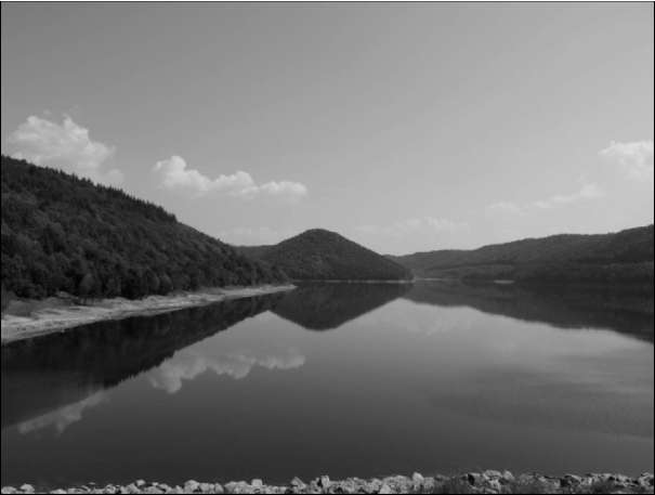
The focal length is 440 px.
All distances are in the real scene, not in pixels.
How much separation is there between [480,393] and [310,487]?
18.8 metres

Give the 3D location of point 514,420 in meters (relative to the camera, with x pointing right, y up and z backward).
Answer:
(10.30, -9.53, -23.95)

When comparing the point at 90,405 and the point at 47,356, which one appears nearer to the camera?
the point at 90,405

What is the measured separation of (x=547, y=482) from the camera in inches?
583

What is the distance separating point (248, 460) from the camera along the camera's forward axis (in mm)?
18438

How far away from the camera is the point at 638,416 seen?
968 inches

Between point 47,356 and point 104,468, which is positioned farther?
point 47,356

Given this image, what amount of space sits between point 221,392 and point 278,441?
407 inches

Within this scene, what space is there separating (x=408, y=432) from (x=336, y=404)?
6103 millimetres

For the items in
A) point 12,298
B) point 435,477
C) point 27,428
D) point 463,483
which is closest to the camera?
point 463,483

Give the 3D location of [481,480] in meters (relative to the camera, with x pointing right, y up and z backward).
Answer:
(5.01, -7.58, -14.19)

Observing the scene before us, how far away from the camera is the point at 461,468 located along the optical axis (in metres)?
17.9

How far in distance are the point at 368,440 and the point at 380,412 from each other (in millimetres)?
4875

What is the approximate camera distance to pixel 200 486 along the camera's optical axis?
1431 cm

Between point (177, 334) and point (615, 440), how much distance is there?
47.4 metres

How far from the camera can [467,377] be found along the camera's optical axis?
3491 centimetres

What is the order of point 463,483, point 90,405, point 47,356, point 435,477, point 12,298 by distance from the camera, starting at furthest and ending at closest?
point 12,298, point 47,356, point 90,405, point 435,477, point 463,483

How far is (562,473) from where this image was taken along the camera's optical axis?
58.0ft

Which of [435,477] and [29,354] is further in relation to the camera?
[29,354]

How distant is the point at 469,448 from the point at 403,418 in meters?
5.03

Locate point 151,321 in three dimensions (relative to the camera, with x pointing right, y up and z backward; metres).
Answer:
(-26.46, -11.04, -65.31)

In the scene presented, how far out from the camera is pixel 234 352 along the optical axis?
1769 inches

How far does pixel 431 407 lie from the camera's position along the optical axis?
26625 millimetres
